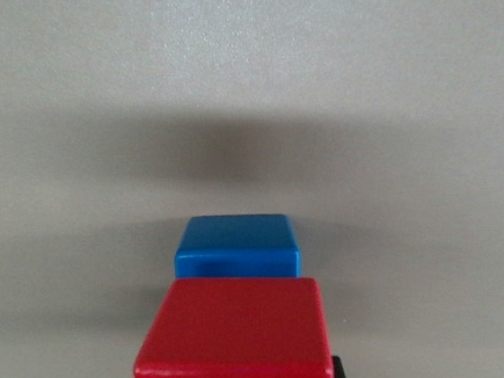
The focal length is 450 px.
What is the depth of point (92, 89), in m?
0.199
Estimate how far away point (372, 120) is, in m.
0.212
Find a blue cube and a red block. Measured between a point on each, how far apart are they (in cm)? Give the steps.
Blue cube: pixel (236, 246), depth ≈ 18.1 cm
Red block: pixel (232, 366), depth ≈ 11.1 cm
Difference in the image plane ≈ 2.6 cm
Depth difference = 18.1 − 11.1 = 7.0 cm
Total distance = √(difference in the image plane² + depth difference²) = √(2.6² + 7.0²) = 7.5 cm
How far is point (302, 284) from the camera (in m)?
0.150
